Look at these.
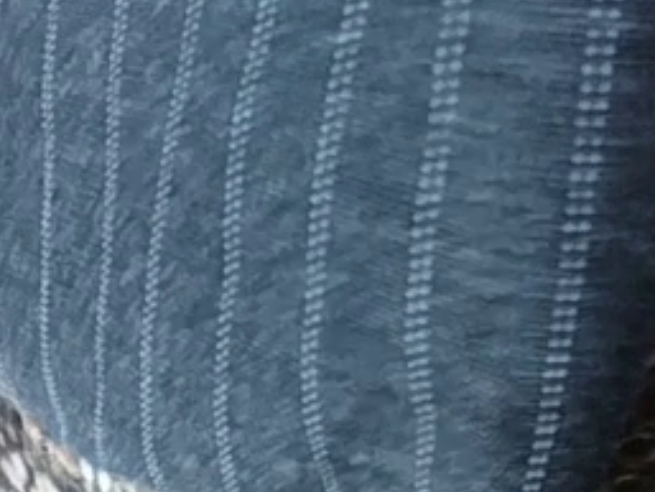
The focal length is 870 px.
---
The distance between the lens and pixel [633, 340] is 8 centimetres.
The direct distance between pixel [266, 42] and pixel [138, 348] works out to 5 centimetres.
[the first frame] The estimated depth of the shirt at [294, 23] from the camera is 10 centimetres.
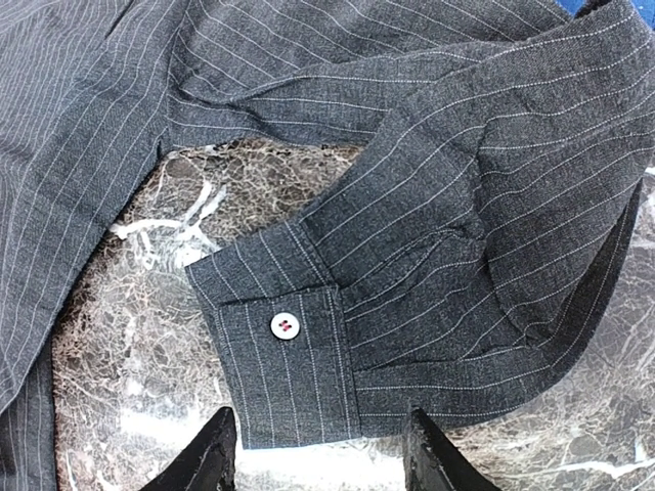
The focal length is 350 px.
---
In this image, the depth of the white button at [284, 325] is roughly 14 centimetres.
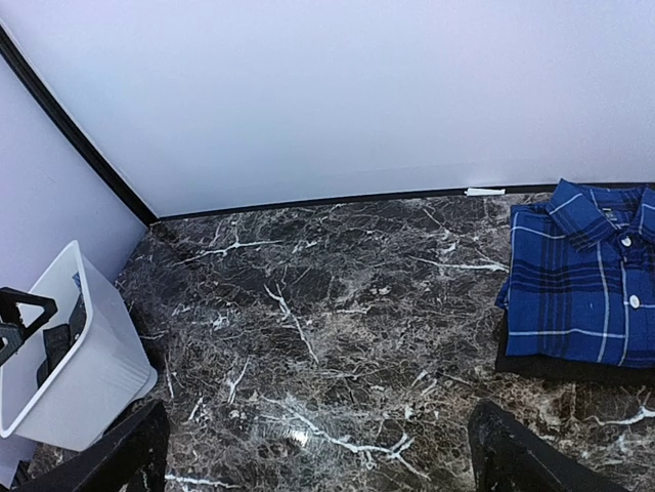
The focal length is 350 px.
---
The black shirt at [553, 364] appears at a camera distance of 28 centimetres.
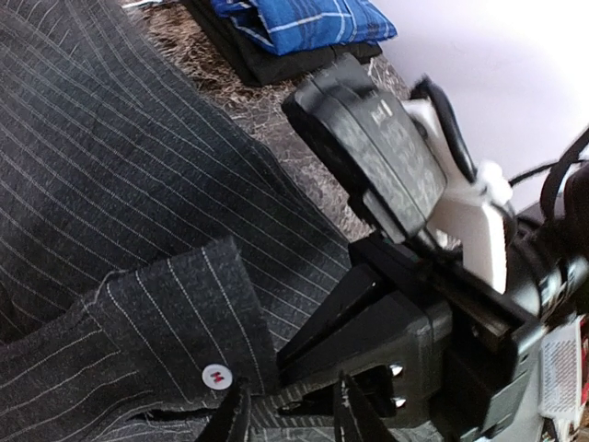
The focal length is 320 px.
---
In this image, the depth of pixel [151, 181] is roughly 18 centimetres.
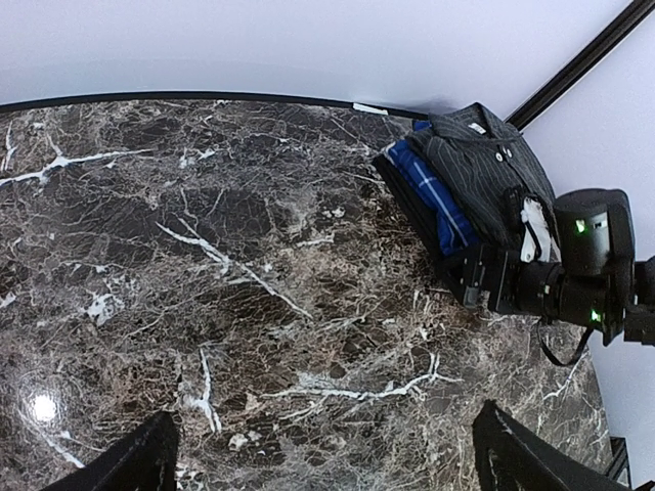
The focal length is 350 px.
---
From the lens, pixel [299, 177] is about 39 centimetres away.
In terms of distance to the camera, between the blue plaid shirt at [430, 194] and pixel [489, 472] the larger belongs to the blue plaid shirt at [430, 194].
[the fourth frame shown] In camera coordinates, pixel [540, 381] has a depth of 51 centimetres.
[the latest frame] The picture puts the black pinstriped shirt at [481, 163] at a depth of 39 centimetres.
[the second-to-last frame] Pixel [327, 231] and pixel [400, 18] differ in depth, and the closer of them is pixel [327, 231].
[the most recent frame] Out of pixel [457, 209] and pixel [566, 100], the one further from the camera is pixel [566, 100].
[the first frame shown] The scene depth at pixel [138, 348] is 12 centimetres.
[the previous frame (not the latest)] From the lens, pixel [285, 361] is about 11 centimetres away.
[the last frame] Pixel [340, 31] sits 39 centimetres from the camera.
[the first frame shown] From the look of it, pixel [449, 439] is 9 centimetres from the camera.
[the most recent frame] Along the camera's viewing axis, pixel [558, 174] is 60 centimetres out.
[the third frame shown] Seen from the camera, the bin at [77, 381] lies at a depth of 38 centimetres.
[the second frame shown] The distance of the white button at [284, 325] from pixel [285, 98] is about 10 centimetres.
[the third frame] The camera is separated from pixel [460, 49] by 36 centimetres.
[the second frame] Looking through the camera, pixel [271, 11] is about 16 centimetres away.
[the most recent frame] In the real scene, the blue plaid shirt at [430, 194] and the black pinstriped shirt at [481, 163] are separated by 8 centimetres, point to point.
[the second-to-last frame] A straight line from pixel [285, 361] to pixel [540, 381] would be 78 centimetres long.
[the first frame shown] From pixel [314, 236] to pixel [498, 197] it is 2 centimetres.
